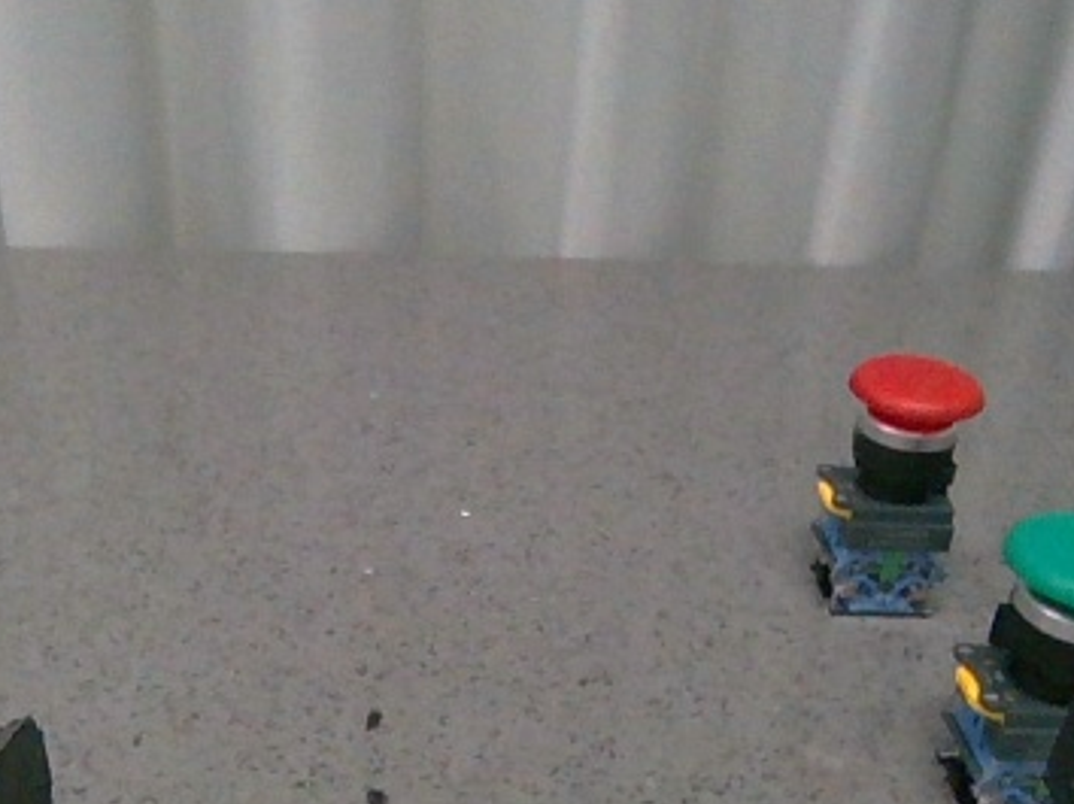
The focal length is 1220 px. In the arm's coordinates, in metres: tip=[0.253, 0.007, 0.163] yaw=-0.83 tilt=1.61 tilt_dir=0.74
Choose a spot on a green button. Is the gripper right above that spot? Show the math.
Green button: pixel (1072, 662)
Going straight down, the gripper lands: below the picture
Gap right in the picture ≈ 0.144 m
Gap up in the picture ≈ 0.146 m
Picture right, in the arm's axes = (cos(yaw), sin(yaw)) = (cos(-0.83), sin(-0.83)) = (0.675, -0.738)
Picture up, in the arm's axes = (-sin(yaw), cos(yaw)) = (0.738, 0.675)
Move = gap right × picture right + gap up × picture up = 0.144 × (0.675, -0.738) + 0.146 × (0.738, 0.675) = (0.205, -0.008) m
New position = tip + move = (0.253, 0.007) + (0.205, -0.008) = (0.458, -0.001) m
Length of the move = √(0.205² + (-0.008)²) = 0.205 m
Lined up (within 0.02 m)? 0.205 ≥ 0.02, so no
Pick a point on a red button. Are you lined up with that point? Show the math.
Red button: pixel (905, 480)
Going straight down, the gripper lands: below the picture
Gap right in the picture ≈ 0.141 m
Gap up in the picture ≈ 0.242 m
Picture right, in the arm's axes = (cos(yaw), sin(yaw)) = (cos(-0.83), sin(-0.83)) = (0.675, -0.738)
Picture up, in the arm's axes = (-sin(yaw), cos(yaw)) = (0.738, 0.675)
Move = gap right × picture right + gap up × picture up = 0.141 × (0.675, -0.738) + 0.242 × (0.738, 0.675) = (0.274, 0.059) m
New position = tip + move = (0.253, 0.007) + (0.274, 0.059) = (0.527, 0.066) m
Length of the move = √(0.274² + 0.059²) = 0.280 m
Lined up (within 0.02 m)? 0.280 ≥ 0.02, so no
